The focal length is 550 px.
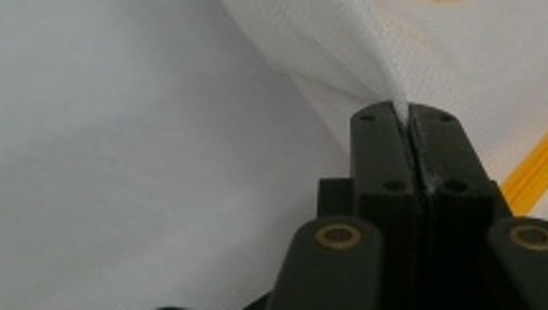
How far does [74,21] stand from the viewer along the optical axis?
0.441 ft

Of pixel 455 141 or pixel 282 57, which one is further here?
pixel 282 57

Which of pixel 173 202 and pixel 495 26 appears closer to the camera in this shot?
pixel 173 202

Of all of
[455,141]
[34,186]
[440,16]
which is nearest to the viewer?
[455,141]

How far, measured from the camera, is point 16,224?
4.85 inches

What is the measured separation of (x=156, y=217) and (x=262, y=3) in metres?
0.055

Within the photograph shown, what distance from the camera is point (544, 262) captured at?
6.6 cm

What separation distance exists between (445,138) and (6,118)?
9.3cm

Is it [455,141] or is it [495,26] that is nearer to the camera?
[455,141]

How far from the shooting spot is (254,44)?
0.136m

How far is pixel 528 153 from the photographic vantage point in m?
0.174

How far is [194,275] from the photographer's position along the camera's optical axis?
13.2 cm

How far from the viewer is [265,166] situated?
5.51 inches

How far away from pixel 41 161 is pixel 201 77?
4.0 cm

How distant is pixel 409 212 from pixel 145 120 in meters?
0.076

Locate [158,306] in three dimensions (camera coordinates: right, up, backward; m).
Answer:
(-0.025, -0.034, -0.128)

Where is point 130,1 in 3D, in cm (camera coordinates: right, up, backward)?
(-3.5, 3.8, -13.9)

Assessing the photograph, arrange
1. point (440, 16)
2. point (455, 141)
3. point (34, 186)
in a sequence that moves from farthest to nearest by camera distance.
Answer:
point (440, 16) > point (34, 186) > point (455, 141)

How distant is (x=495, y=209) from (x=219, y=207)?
0.241 feet

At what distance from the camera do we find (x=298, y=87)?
0.471 ft

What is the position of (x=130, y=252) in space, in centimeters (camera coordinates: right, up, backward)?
(-3.1, -2.2, -12.8)

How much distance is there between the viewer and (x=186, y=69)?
141 millimetres
